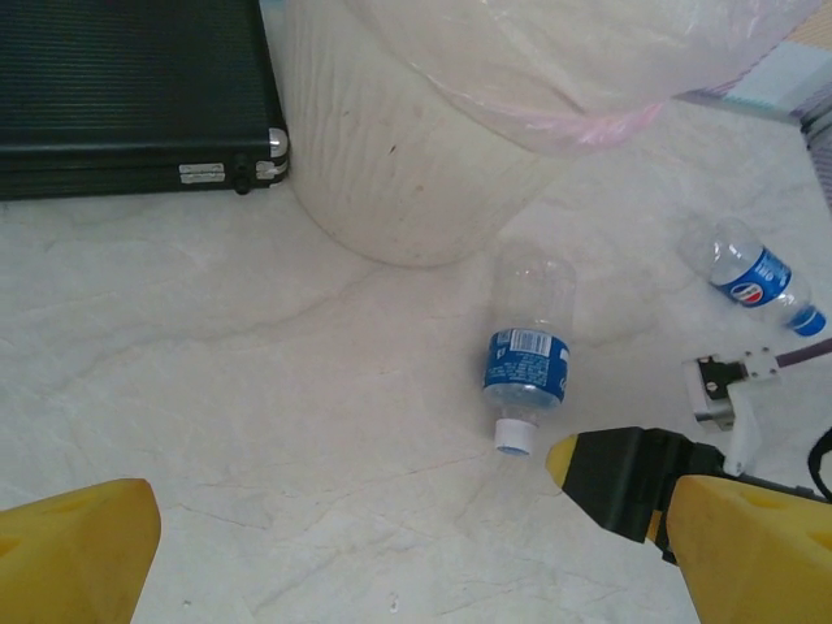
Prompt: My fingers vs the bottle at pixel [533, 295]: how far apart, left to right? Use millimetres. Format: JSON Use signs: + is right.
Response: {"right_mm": 117}

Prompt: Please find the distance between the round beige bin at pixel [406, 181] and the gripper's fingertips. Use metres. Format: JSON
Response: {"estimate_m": 0.261}

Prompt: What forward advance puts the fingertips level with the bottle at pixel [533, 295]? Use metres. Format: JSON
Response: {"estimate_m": 0.368}

